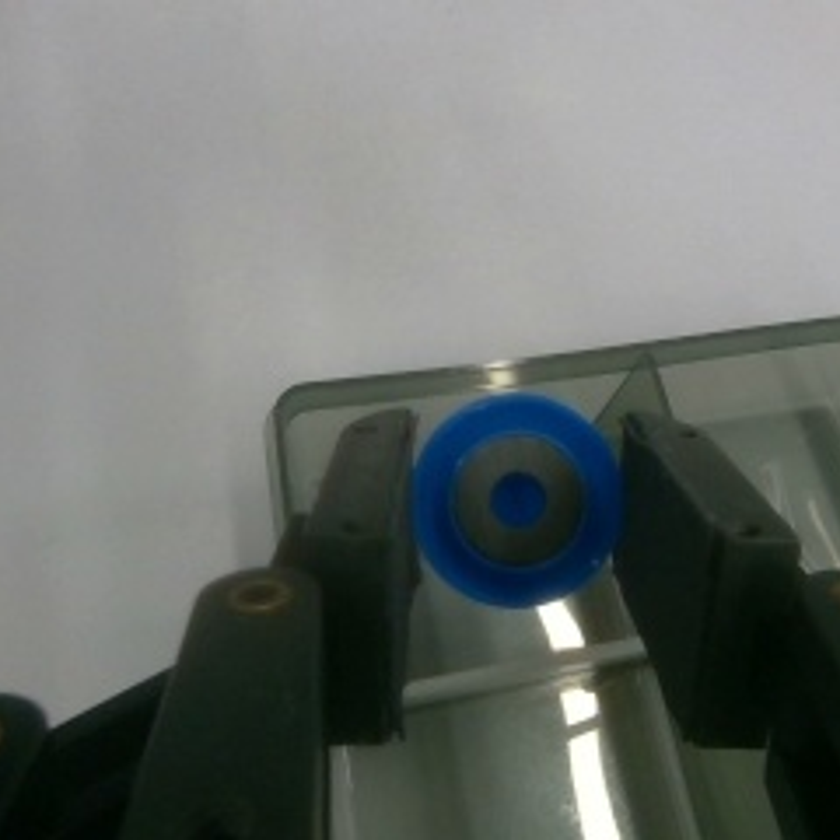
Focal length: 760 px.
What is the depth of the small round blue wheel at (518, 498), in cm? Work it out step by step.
Actual size ≈ 2.6 cm
Edges: (518, 393), (518, 607)
Size in pixels = 607 - 393 = 214 px
Depth = focal length · actual size / size in pixels = 760 · 2.6 / 214 = 9.2 cm
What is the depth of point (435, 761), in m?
0.141
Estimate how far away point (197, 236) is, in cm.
18.1
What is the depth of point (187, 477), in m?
0.158
